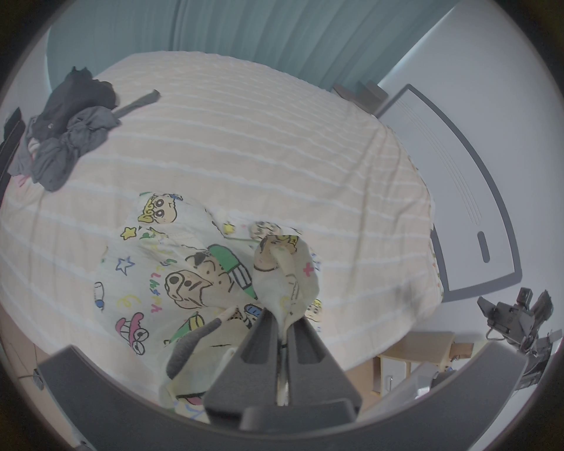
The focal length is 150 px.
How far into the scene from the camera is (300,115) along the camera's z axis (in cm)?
51.3

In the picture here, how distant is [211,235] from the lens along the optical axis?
156 mm

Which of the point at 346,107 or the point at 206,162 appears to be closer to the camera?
the point at 206,162

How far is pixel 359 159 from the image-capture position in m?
0.523

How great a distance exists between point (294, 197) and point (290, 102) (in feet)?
1.645

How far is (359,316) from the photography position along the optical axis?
0.286 m

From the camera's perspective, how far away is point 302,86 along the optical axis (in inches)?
27.85

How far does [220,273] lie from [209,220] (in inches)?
2.46

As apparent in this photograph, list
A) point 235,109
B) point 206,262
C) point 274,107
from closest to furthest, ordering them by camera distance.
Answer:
point 206,262, point 235,109, point 274,107

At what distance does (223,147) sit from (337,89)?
1.483 meters

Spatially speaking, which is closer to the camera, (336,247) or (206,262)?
(206,262)

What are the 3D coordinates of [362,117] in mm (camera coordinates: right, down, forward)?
(478, -637, 713)

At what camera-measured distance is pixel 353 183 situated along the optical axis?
44.4 cm

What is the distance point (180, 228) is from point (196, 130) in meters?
0.298

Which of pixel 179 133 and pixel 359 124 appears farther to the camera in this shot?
pixel 359 124

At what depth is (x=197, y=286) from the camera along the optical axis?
134mm

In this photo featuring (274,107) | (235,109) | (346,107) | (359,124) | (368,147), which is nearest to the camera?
(235,109)

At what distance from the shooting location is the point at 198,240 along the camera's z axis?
15.0 cm

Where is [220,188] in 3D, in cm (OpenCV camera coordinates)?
(-11.7, -7.1, 27.3)

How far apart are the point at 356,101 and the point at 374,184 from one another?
1134 millimetres

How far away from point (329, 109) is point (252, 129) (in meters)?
0.570

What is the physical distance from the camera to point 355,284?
31.2cm

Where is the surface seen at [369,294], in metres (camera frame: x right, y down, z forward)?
(0.214, 0.169, 0.317)
